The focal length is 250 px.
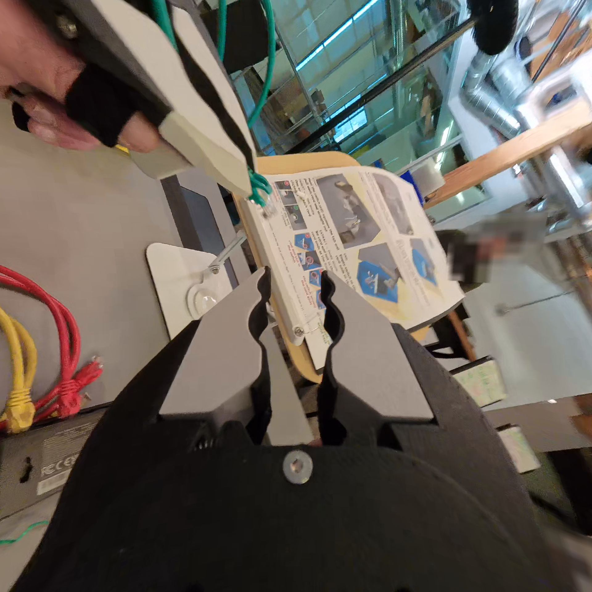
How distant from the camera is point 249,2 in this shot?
97.6cm

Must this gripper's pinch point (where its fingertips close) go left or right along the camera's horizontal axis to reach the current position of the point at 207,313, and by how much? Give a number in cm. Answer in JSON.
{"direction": "left", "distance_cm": 3.5}

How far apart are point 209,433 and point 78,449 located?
231mm

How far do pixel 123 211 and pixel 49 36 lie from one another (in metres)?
0.31

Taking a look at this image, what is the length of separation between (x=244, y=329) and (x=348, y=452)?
0.170 feet

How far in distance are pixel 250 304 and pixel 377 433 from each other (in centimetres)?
6.3

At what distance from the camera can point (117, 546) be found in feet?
0.13

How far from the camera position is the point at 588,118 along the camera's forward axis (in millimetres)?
1862

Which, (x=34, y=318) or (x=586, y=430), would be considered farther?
(x=586, y=430)

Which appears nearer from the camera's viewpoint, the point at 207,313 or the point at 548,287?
the point at 207,313

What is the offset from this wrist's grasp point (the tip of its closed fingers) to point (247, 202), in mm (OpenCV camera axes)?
(-63, -107, 171)

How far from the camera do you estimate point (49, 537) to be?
0.04 meters

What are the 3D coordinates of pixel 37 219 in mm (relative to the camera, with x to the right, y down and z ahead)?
(-281, -83, 270)

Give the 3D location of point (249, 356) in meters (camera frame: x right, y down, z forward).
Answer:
(-0.015, 0.019, 0.079)

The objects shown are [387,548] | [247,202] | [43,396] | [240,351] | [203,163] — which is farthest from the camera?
[247,202]

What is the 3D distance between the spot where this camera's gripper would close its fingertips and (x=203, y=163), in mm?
78

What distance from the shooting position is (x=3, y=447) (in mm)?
170

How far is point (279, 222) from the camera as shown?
348mm

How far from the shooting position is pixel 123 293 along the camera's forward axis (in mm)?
318

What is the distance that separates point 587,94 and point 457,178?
2.706 feet

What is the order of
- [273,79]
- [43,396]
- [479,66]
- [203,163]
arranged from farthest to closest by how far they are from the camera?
[273,79], [479,66], [43,396], [203,163]

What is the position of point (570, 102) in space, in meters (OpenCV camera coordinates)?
(2.434, -1.720, 2.204)

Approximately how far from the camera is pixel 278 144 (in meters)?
4.15

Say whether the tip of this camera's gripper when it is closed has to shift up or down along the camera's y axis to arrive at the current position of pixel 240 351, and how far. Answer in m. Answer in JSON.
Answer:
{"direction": "down", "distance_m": 0.033}

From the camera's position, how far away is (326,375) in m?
0.08

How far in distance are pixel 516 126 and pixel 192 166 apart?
3.90 m

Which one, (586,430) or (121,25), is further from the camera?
(586,430)
